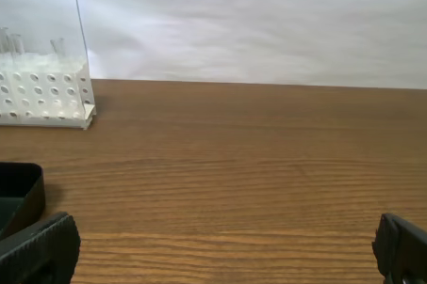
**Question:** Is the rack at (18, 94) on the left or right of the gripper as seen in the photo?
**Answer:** It's left for the rack at (18, 94).

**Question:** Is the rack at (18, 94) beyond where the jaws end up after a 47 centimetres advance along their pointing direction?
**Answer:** No

